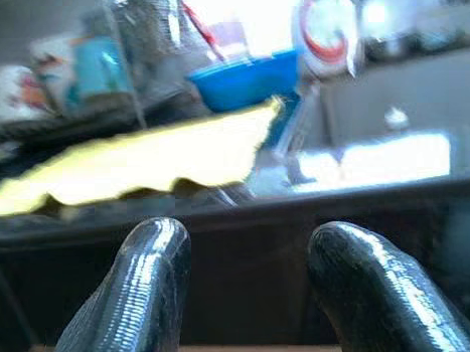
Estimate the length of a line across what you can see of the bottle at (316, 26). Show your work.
Physical span ≈ 9.6 cm
Endpoints: (293, 26), (357, 26)
Apparent span = 357 − 293 = 64 px
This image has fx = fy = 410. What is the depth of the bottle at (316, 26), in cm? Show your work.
Distance = focal length × physical span ÷ apparent span = 410 × 9.6 ÷ 64 = 61.5 cm
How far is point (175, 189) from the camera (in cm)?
28.7
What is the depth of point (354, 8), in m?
0.610
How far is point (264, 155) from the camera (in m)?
0.306
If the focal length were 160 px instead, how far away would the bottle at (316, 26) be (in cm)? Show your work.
Distance = focal length × physical span ÷ apparent span = 160 × 9.6 ÷ 64 = 24.0 cm
